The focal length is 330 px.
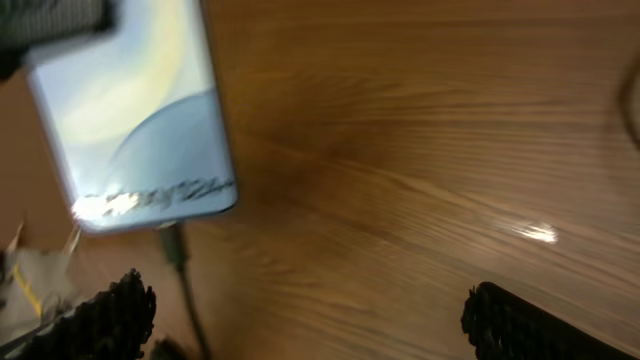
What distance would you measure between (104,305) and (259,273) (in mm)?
413

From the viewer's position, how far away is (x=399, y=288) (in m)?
0.369

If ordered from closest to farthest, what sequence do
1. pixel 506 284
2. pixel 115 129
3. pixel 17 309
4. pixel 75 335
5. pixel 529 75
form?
pixel 75 335, pixel 115 129, pixel 506 284, pixel 529 75, pixel 17 309

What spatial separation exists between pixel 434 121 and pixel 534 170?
11.9 cm

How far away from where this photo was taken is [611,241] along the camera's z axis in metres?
0.288

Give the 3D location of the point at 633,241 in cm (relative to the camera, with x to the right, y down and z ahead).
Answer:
(27.5, 5.4, 28.0)

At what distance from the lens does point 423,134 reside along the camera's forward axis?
0.397 meters

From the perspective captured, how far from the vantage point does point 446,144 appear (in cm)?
38.0

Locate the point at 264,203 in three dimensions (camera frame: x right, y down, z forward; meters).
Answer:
(-0.080, 0.037, 0.496)

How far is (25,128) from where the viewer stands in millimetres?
633

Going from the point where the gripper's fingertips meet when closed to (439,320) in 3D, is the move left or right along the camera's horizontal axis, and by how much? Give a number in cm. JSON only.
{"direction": "right", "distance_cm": 13.0}

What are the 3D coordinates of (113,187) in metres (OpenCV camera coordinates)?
(-0.091, 0.004, 0.144)

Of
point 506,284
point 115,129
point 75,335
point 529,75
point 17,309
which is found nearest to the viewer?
point 75,335

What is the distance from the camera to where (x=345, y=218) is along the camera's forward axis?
0.423 m

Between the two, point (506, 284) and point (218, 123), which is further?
point (506, 284)

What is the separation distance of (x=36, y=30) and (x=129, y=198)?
72 mm

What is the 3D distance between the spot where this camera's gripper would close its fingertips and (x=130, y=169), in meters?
0.103

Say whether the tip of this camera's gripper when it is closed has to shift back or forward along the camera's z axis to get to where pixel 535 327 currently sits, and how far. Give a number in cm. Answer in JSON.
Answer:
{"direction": "back", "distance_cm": 2.4}

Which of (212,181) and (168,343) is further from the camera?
(168,343)

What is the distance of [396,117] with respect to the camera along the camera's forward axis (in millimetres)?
420

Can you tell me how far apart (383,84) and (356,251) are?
8.88 inches

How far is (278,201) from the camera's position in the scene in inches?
19.04

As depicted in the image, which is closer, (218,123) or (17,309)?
(218,123)

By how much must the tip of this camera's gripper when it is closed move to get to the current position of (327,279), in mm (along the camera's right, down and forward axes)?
(14, 94, 322)

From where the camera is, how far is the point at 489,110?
36.5cm

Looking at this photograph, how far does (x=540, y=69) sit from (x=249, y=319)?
1.572 feet

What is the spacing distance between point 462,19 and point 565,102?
0.161m
